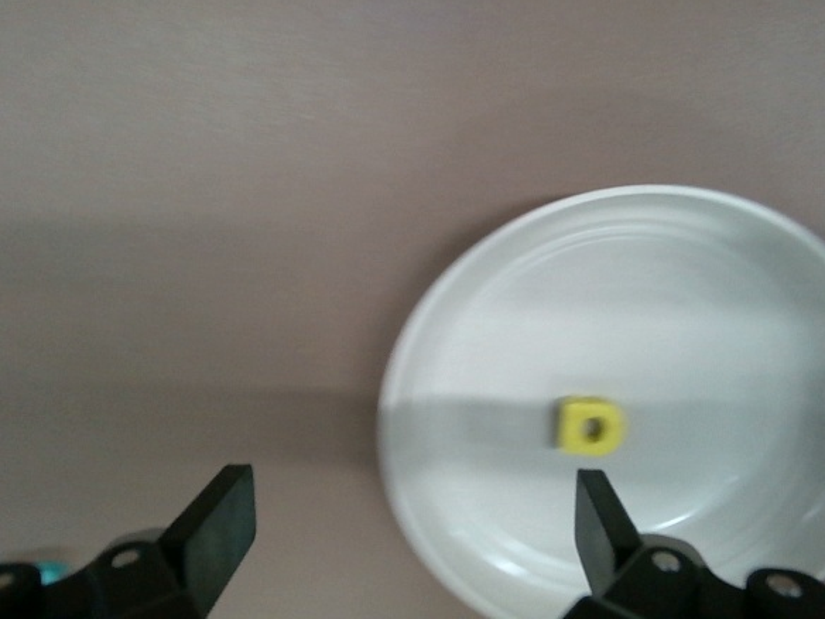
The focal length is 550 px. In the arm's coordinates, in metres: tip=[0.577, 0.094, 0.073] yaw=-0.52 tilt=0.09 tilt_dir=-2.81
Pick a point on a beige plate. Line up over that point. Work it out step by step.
Beige plate: pixel (466, 366)
Going straight down, the gripper lands at: (437, 398)
Gap right in the picture ≈ 0.012 m
Gap up in the picture ≈ 0.011 m
Picture right, in the arm's axes = (cos(yaw), sin(yaw)) = (cos(-0.52), sin(-0.52)) = (0.868, -0.497)
Picture up, in the arm's axes = (-sin(yaw), cos(yaw)) = (0.497, 0.868)
Move = gap right · picture right + gap up · picture up = 0.012 · (0.868, -0.497) + 0.011 · (0.497, 0.868) = (0.016, 0.004) m
Target = tip + move = (0.577, 0.094) + (0.016, 0.004) = (0.593, 0.098) m
Distance to move = √(0.016² + 0.004²) = 0.016 m
Lined up before moving (within 0.02 m)? 0.016 < 0.02, so yes
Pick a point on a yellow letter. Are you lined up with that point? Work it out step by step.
Yellow letter: pixel (588, 427)
Going straight down, the gripper lands at: (437, 398)
Gap right in the picture ≈ 0.063 m
Gap up in the picture ≈ -0.016 m
Picture right, in the arm's axes = (cos(yaw), sin(yaw)) = (cos(-0.52), sin(-0.52)) = (0.868, -0.497)
Picture up, in the arm's axes = (-sin(yaw), cos(yaw)) = (0.497, 0.868)
Move = gap right · picture right + gap up · picture up = 0.063 · (0.868, -0.497) + (-0.016) · (0.497, 0.868) = (0.047, -0.045) m
Target = tip + move = (0.577, 0.094) + (0.047, -0.045) = (0.624, 0.049) m
Distance to move = √(0.047² + (-0.045)²) = 0.065 m
Lined up (within 0.02 m)? 0.065 ≥ 0.02, so no
